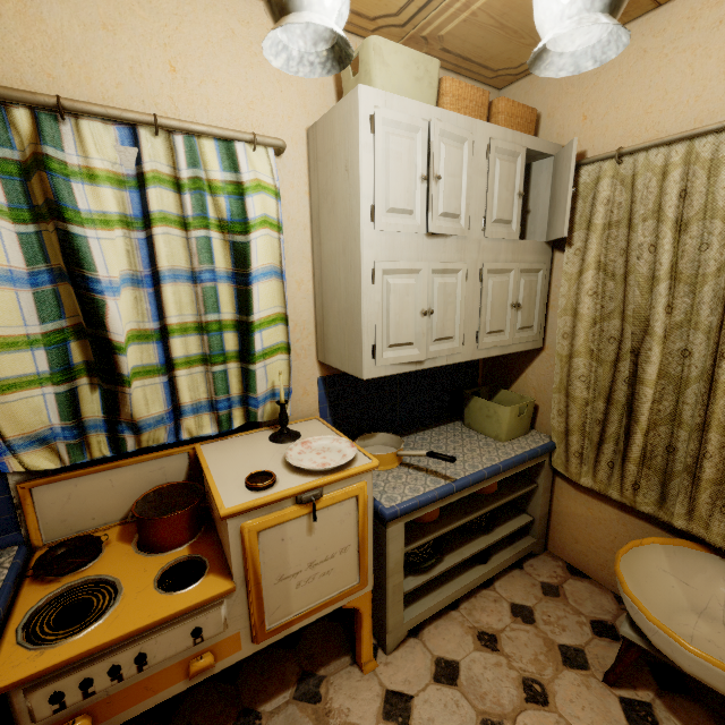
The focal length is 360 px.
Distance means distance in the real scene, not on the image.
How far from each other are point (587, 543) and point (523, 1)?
279cm

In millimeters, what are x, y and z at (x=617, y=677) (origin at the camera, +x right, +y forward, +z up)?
(1113, 1579, -1374)

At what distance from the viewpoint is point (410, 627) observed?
1811 mm

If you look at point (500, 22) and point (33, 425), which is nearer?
point (33, 425)

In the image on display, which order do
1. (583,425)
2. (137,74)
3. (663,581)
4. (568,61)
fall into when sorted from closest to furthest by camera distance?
(568,61), (137,74), (663,581), (583,425)

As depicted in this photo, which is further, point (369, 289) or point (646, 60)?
point (646, 60)

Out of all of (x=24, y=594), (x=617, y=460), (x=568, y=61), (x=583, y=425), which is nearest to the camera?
(x=568, y=61)

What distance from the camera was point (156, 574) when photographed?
1275 mm

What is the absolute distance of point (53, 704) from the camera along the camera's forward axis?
3.28ft

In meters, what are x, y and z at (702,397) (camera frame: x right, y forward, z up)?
(1.46, 1.56, -0.15)

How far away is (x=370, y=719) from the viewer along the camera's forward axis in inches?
59.2

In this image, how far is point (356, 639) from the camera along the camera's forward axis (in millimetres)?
1698

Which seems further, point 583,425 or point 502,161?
point 583,425

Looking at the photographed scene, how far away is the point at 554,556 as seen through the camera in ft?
7.74

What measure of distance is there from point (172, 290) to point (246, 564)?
1.08m

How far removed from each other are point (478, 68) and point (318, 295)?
62.8 inches

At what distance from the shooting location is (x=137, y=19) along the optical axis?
132 centimetres

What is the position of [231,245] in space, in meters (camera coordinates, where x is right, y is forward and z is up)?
(-0.57, 1.58, 0.51)

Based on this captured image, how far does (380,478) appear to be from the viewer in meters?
1.80

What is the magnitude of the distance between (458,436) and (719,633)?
1.33 m

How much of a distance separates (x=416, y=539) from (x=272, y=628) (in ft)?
2.48

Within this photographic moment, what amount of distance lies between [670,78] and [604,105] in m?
0.27

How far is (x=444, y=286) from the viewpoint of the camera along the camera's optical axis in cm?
169
